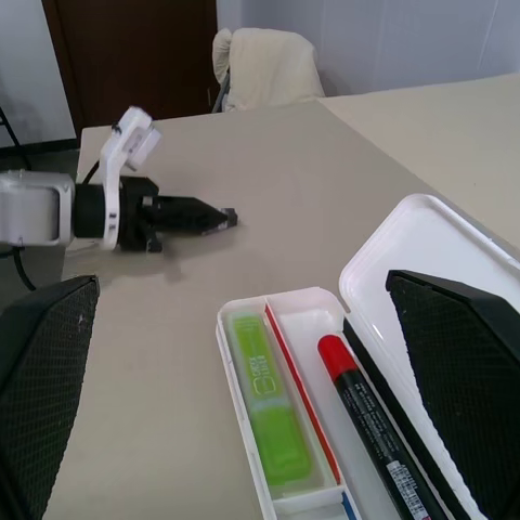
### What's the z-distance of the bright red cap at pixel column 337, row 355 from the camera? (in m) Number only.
0.266

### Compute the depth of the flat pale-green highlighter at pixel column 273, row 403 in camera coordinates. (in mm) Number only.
247

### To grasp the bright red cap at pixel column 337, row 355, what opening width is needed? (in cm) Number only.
1.7

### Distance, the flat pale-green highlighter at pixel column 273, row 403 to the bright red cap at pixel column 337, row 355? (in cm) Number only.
5.2

